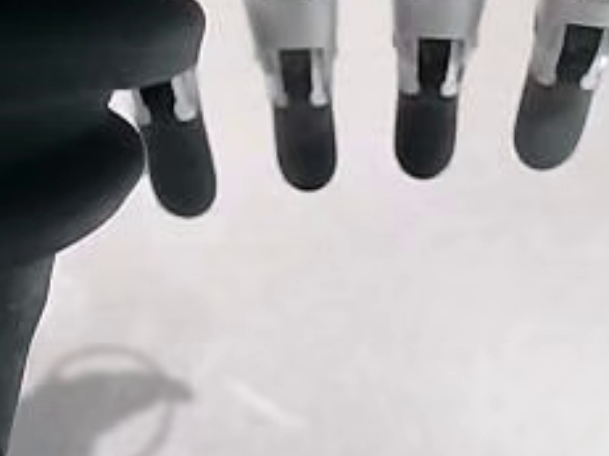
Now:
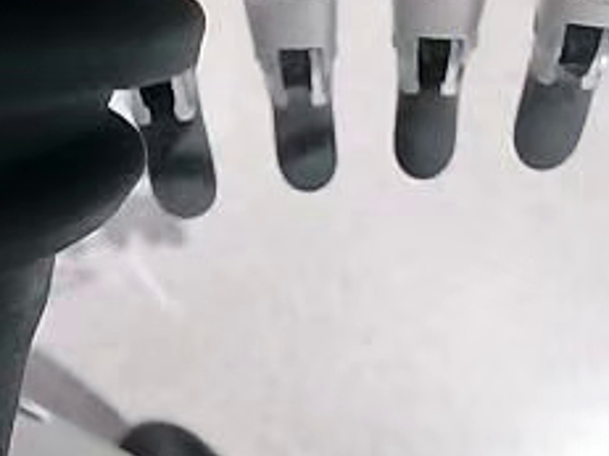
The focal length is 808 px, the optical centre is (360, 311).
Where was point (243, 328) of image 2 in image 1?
[374, 431]
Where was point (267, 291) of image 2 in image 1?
[385, 388]
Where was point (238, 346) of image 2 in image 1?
[374, 450]
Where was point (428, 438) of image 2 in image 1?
out of view
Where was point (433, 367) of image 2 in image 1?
[572, 413]
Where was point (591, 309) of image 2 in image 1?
out of view
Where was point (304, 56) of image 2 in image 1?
on the gripper
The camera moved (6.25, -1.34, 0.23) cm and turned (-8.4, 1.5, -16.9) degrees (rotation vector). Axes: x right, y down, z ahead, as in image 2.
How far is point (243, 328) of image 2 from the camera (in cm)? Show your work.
Match in image 1: (374, 431)
Lens distortion: small
Corrected for the turn = (374, 431) rotated by (8.4, -1.5, 16.9) degrees = (335, 309)
Shift in x = 335 - 243 = 92 px
Pixels from centre = 335 - 360 = -25 px
Depth = (focal length × move right - pixels from centre × move ahead) / shift = (808 × 6.25 - (-25) × 0.23) / 92 = (5050 - (-5.75)) / 92 = 5055.75 / 92 = 55.0 cm
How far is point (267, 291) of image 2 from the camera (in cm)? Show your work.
Match in image 1: (385, 388)
Lens distortion: small
Corrected for the turn = (385, 388) rotated by (8.4, -1.5, 16.9) degrees = (358, 272)
Shift in x = 358 - 267 = 91 px
Pixels from centre = 358 - 360 = -2 px
Depth = (focal length × move right - pixels from centre × move ahead) / shift = (808 × 6.25 - (-2) × 0.23) / 91 = (5050 - (-0.46)) / 91 = 5050.46 / 91 = 55.5 cm
